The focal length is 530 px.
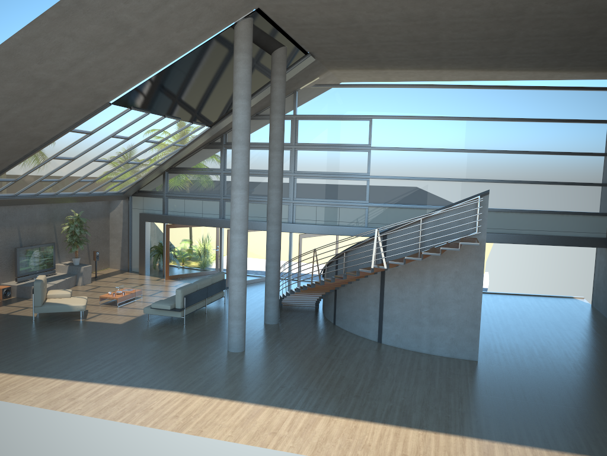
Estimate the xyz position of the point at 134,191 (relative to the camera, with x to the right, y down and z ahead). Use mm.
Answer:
(-6192, -1334, 19234)

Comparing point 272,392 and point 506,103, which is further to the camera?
point 506,103

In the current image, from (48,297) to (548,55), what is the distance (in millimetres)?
14360

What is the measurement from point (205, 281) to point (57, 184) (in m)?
5.19

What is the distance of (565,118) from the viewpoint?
1579 cm

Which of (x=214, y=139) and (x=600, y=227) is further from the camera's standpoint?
(x=214, y=139)

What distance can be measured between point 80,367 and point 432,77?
1322cm

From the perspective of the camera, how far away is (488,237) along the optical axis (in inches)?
631

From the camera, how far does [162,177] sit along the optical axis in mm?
19007

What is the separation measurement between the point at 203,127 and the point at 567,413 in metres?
12.0

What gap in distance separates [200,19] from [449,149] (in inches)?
356

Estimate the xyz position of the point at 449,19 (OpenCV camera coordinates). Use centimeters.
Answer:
(303, -432, 1093)

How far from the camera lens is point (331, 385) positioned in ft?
31.5

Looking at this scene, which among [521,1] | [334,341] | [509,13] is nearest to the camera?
[521,1]

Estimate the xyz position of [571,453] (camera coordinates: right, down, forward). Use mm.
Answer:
(3788, 3192, 7440)

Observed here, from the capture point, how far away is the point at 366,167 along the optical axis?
16.6 meters

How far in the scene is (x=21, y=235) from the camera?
16151 millimetres

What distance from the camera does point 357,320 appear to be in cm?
1275

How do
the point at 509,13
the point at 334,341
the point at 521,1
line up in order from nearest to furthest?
the point at 521,1 → the point at 509,13 → the point at 334,341

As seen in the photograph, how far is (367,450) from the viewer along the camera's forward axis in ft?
24.1

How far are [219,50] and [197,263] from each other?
981 cm

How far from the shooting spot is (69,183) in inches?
606
